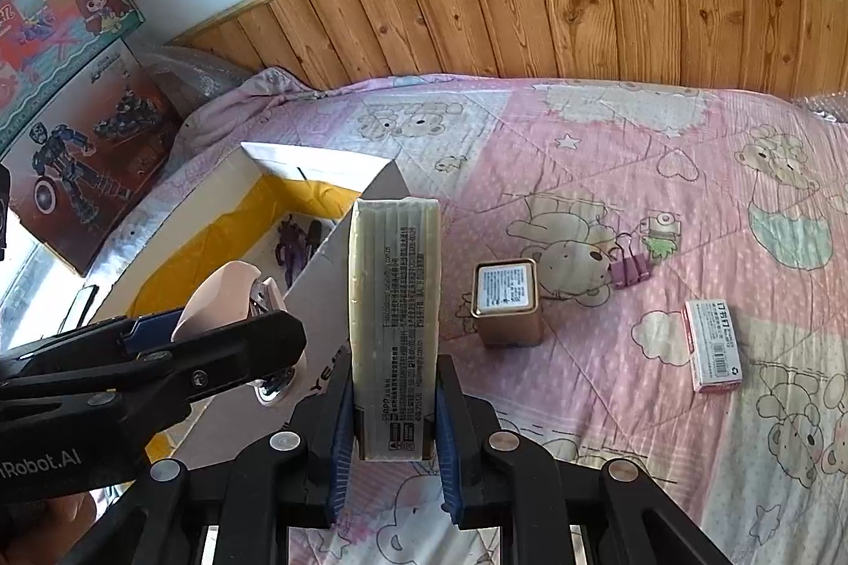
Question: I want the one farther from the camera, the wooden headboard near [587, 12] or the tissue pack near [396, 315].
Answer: The wooden headboard, by depth.

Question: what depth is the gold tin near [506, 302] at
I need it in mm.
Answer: It's 260 millimetres away.

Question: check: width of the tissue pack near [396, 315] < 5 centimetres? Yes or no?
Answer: Yes

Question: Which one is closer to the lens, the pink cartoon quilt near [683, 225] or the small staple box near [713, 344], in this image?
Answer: The small staple box is the nearer one.

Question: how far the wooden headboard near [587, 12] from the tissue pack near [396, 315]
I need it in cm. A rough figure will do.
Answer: Around 50 centimetres.

